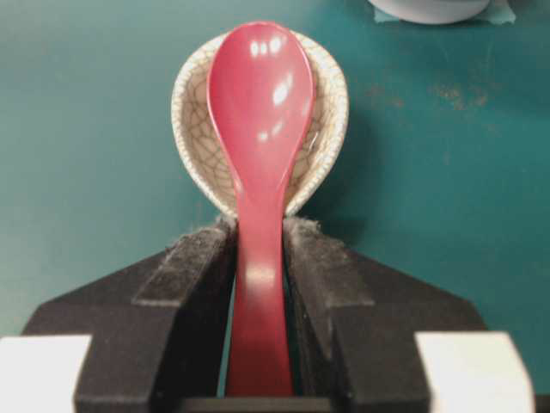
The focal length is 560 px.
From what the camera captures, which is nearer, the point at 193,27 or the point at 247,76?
the point at 247,76

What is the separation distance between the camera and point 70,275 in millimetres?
193

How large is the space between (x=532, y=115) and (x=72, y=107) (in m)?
0.19

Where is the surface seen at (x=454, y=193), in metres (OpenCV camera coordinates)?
(0.068, -0.008, 0.207)

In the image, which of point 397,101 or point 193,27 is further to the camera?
point 193,27

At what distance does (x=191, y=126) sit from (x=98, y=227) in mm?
50

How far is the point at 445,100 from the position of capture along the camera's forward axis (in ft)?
0.77

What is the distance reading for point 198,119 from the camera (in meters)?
0.21

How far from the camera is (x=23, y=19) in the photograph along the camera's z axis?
10.91 inches

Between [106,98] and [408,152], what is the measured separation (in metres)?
0.13

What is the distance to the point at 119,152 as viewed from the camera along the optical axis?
0.23 metres

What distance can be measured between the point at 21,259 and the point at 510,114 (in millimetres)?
198

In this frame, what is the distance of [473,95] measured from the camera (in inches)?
9.27

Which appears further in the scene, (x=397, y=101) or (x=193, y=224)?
(x=397, y=101)

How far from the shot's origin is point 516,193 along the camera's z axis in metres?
0.21

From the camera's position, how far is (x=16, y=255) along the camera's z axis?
0.20 m

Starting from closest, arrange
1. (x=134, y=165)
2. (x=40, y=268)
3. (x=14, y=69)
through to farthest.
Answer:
(x=40, y=268) → (x=134, y=165) → (x=14, y=69)

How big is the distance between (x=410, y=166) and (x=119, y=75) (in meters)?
0.14

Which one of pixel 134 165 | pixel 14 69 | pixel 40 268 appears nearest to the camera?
pixel 40 268

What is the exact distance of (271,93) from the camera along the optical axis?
0.20m

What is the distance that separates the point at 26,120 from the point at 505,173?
196 millimetres

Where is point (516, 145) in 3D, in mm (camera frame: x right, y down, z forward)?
(96, -27, 219)

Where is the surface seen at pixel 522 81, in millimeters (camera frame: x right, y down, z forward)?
(108, -57, 239)
